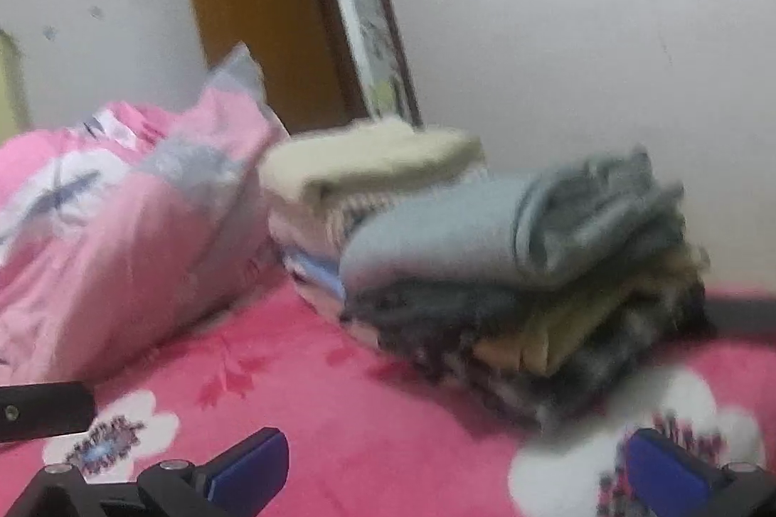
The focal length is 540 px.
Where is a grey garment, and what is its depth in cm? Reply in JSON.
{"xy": [538, 230], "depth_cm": 34.2}
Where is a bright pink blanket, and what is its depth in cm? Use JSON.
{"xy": [404, 483], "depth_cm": 38.7}
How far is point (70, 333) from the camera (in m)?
0.59
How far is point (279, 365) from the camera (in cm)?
63.0
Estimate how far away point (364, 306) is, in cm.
47.0
